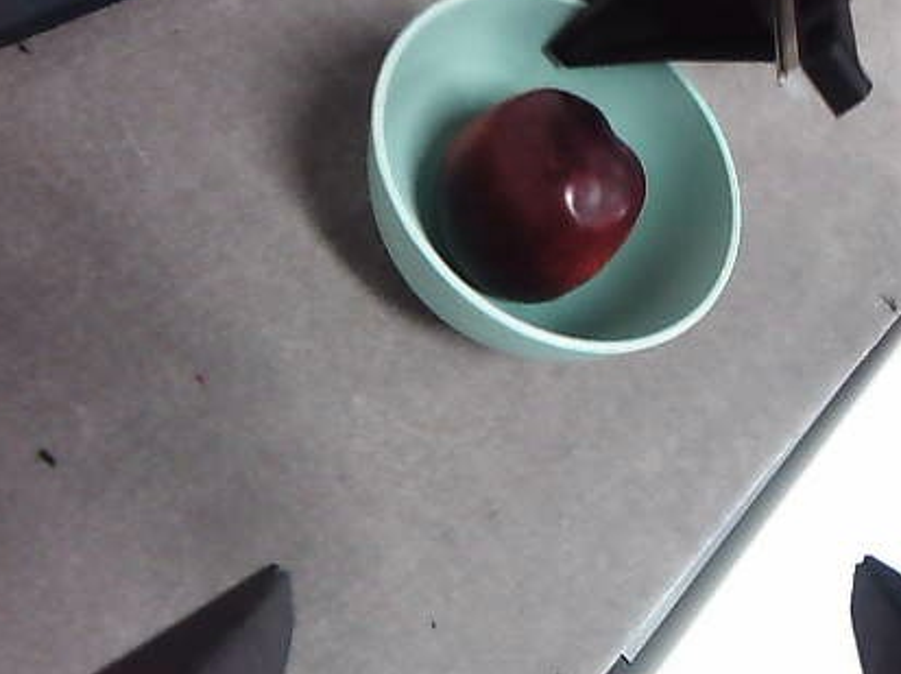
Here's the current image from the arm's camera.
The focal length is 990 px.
**what move, relative to the hand itself, reaches the teal bowl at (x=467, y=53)
(Unit: millimeters)**
left by 35, then up by 49, then forward by 226

